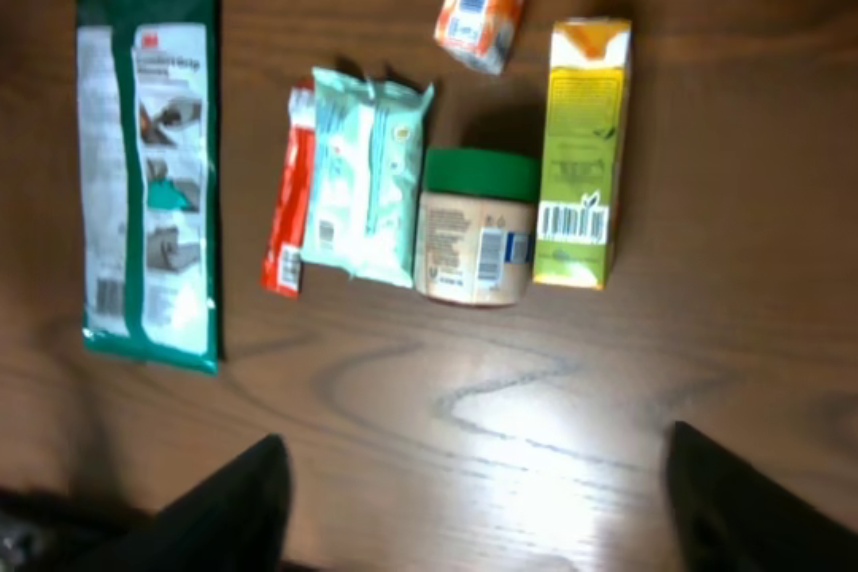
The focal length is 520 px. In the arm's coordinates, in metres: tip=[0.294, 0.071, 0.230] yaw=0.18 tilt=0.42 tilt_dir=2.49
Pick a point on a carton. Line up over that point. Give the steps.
Carton: at (580, 151)
Spot straight below the gripper: (578, 294)
Error right in the image ≈ 0.003 m
Error up in the image ≈ 0.080 m
Image right, in the arm's axes = (cos(yaw), sin(yaw)) = (cos(0.18), sin(0.18)) = (0.984, 0.179)
Image up, in the arm's axes = (-sin(yaw), cos(yaw)) = (-0.179, 0.984)
Move = error right × image right + error up × image up = 0.003 × (0.984, 0.179) + 0.080 × (-0.179, 0.984) = (-0.011, 0.079) m
Goal = tip + move = (0.294, 0.071) + (-0.011, 0.079) = (0.283, 0.150) m
Length of the move = √((-0.011)² + 0.079²) = 0.080 m
Lined up before moving (within 0.02 m)? 0.080 ≥ 0.02, so no
